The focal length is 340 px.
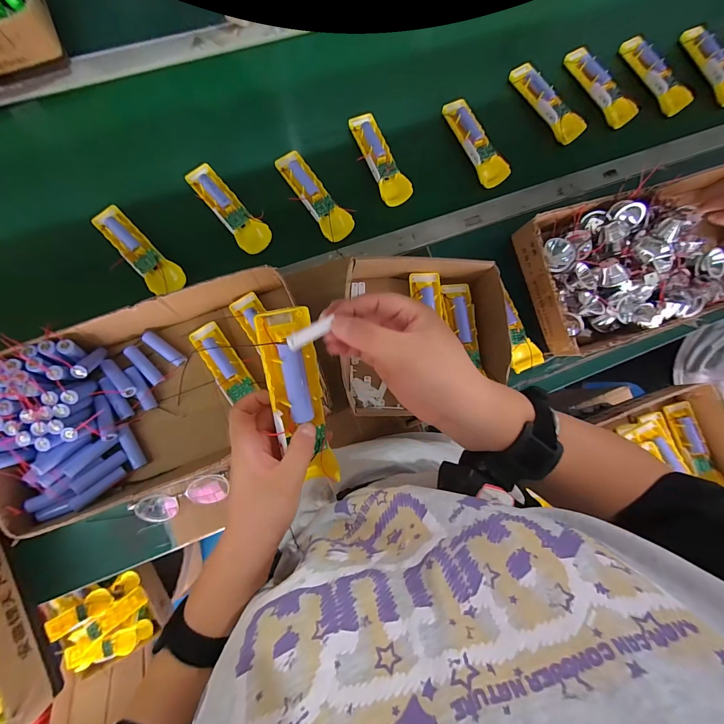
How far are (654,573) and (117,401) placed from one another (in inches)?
22.89

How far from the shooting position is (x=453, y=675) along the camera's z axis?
0.147m

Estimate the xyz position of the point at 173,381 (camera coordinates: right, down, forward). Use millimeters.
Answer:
(-271, 28, 494)

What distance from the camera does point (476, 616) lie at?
0.167m

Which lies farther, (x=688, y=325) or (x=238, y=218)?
(x=688, y=325)

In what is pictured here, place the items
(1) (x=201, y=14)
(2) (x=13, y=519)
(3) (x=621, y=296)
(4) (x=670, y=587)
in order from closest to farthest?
(4) (x=670, y=587) → (2) (x=13, y=519) → (3) (x=621, y=296) → (1) (x=201, y=14)

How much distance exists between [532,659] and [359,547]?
4.99 inches

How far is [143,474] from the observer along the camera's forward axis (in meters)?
0.485

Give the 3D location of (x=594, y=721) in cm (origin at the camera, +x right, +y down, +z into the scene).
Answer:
(8.6, 13.3, 12.7)

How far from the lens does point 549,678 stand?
0.140 meters

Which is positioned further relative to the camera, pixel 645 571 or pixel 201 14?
pixel 201 14

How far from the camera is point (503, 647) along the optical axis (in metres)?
0.153

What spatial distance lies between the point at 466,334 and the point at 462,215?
0.244 meters

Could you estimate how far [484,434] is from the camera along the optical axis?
240 mm

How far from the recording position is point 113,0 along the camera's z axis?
664mm

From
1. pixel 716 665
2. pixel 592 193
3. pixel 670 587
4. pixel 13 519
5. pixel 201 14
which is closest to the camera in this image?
pixel 716 665

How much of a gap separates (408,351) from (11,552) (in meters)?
0.578

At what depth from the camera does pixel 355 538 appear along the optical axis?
0.871 feet

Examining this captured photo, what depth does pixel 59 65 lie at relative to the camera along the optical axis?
547 mm

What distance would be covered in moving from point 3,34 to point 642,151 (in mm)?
1045

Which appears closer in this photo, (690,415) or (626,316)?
(626,316)

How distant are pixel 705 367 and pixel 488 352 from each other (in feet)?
2.158

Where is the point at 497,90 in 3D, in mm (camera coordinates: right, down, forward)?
(248, -497, 629)
